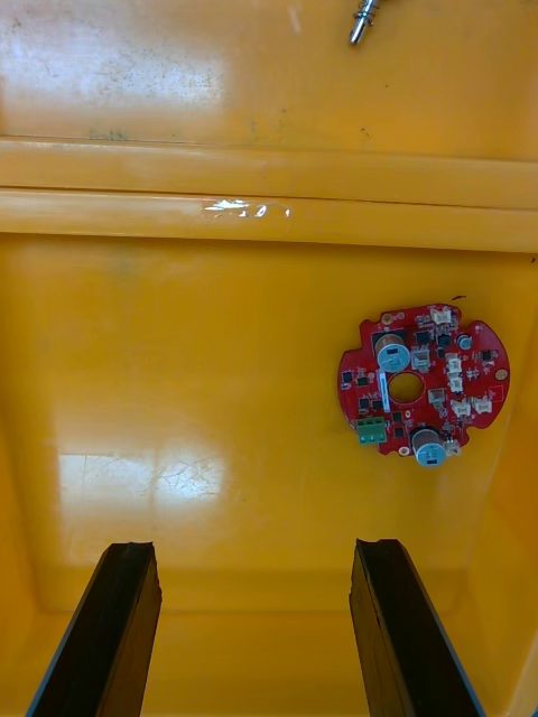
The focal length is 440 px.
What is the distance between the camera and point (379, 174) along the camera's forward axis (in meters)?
0.152

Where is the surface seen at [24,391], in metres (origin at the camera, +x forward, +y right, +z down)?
(0.250, -0.134, 0.025)

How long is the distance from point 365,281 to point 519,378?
0.359ft

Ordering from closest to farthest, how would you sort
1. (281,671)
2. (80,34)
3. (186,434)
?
(80,34) → (186,434) → (281,671)

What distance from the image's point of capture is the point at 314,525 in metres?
0.289

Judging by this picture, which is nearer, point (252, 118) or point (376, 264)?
point (252, 118)

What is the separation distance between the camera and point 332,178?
0.152 meters

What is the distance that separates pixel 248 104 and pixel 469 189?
0.351 feet

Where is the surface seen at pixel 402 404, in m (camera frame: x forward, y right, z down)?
(0.249, 0.082, 0.033)

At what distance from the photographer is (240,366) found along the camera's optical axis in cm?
24.7

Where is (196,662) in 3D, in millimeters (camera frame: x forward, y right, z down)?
(291, -41, 210)

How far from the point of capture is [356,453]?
10.60 inches

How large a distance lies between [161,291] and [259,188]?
0.097 metres

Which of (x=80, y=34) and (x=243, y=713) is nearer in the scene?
(x=80, y=34)

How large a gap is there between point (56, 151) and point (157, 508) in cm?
21.6

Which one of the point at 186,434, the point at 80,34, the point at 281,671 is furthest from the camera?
the point at 281,671

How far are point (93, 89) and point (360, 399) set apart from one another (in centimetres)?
20.4

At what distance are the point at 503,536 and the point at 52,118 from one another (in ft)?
1.112

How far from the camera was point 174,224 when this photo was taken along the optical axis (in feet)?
0.513

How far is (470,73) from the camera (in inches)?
7.75

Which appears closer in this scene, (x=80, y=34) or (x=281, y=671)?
(x=80, y=34)

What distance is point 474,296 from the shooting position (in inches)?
9.23

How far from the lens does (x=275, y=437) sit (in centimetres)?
26.4
